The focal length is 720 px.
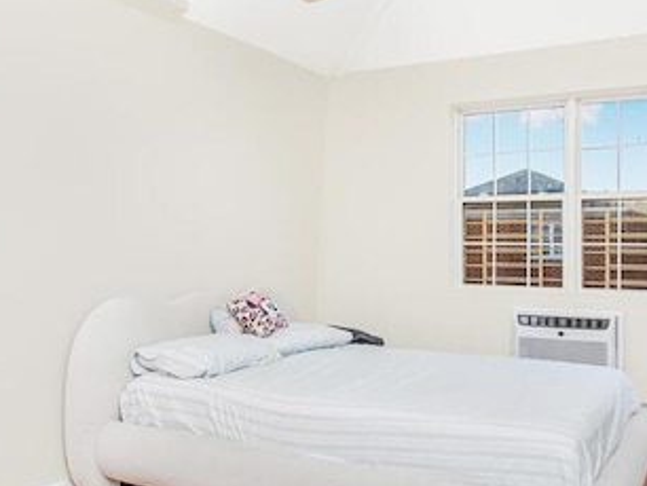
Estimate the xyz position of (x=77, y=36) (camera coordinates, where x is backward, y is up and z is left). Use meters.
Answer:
(-3.20, 0.90, 1.09)

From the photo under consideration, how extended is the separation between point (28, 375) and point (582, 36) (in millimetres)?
3610

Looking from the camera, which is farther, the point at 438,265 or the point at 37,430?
the point at 438,265

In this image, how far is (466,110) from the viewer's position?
493 cm

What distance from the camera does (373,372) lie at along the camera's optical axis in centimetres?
331

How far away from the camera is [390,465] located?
2.49m

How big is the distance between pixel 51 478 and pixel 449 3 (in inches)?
136

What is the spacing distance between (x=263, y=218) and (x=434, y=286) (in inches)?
48.8

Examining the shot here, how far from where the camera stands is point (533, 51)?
457cm

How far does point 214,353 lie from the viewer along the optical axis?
3.21 m

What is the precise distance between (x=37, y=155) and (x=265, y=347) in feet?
4.50

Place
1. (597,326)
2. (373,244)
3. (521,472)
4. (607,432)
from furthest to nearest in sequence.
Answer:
(373,244) → (597,326) → (607,432) → (521,472)

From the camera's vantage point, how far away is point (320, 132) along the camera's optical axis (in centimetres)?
522

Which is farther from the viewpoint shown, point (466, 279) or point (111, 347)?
point (466, 279)

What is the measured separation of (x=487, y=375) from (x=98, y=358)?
1756mm

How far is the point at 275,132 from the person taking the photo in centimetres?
470

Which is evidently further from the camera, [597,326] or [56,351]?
[597,326]

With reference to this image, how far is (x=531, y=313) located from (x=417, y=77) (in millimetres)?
1775

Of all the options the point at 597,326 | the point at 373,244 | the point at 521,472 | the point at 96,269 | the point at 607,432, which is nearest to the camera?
the point at 521,472

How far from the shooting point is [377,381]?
311 cm

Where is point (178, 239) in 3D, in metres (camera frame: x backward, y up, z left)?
(-3.82, 0.01, 0.77)

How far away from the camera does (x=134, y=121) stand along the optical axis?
11.6ft

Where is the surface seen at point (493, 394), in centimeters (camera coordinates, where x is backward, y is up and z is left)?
(-284, -61, -68)
